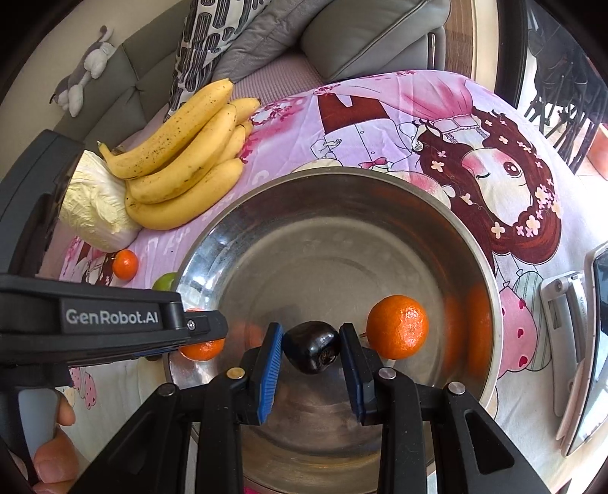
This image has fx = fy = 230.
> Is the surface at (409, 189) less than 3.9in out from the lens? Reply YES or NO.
NO
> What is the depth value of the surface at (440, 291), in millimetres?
Its depth is about 140mm.
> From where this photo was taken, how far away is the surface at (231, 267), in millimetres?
Roughly 198mm from the viewpoint.
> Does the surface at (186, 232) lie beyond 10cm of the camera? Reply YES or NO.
YES
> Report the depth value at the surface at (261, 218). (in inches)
That's 7.6in.
